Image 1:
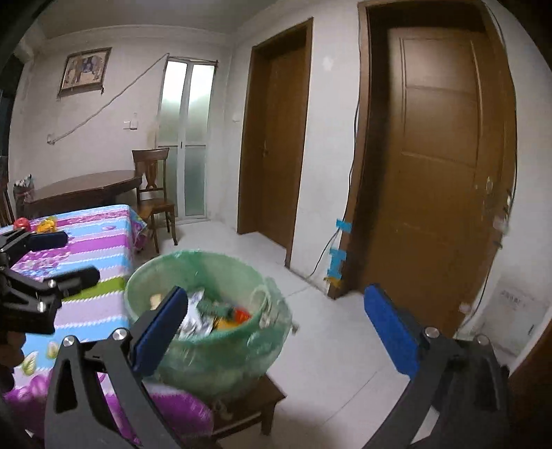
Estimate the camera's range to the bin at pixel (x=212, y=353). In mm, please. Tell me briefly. Depth: 222 mm.
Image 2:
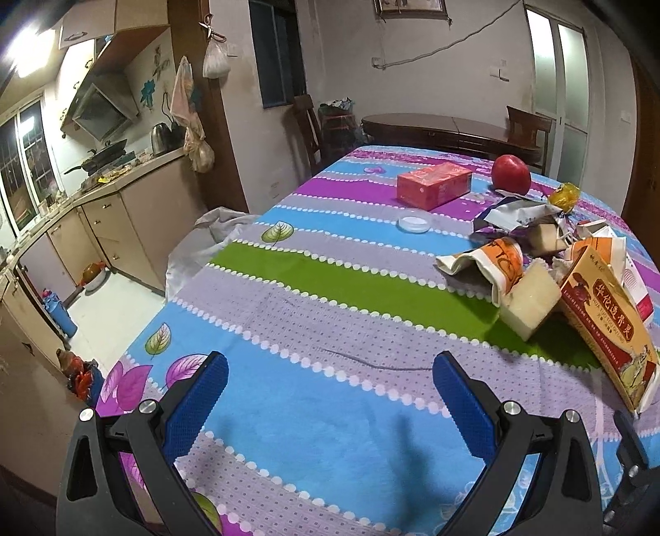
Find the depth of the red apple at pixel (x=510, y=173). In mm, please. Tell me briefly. 325 mm.
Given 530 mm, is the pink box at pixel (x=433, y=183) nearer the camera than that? Yes.
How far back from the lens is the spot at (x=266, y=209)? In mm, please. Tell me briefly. About 1657 mm.
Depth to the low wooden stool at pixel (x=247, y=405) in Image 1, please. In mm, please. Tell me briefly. 301 mm, roughly.
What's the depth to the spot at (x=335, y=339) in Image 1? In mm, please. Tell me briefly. It's roughly 1038 mm from the lens.
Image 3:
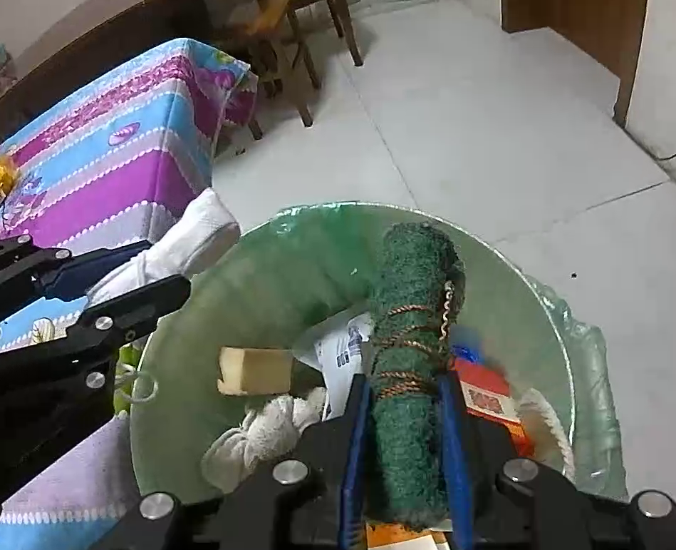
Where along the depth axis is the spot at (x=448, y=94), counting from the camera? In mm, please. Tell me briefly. Looks like 1481 mm.
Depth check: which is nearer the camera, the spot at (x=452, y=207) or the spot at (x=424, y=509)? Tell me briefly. The spot at (x=424, y=509) is closest.
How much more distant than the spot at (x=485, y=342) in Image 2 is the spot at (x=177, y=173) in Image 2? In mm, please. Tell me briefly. About 1052 mm further away.
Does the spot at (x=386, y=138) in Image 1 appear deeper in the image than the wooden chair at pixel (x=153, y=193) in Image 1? No.
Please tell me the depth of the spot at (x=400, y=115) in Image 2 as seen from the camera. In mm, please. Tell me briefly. The depth is 1435 mm.
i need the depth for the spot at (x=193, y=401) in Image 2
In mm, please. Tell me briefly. The camera is 74 mm from the spot at (x=193, y=401) in Image 2.
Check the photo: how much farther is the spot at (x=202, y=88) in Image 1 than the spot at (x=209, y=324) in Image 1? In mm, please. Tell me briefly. I'd say 1830 mm.
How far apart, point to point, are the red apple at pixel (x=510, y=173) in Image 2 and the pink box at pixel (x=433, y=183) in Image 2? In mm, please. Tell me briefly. I get 180 mm.
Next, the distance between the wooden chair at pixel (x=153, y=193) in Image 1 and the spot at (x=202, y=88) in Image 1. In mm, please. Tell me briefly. Around 1418 mm.
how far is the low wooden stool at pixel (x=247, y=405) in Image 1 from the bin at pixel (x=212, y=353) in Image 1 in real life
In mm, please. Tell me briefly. ~208 mm
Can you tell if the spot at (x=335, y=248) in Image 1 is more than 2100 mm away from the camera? No.
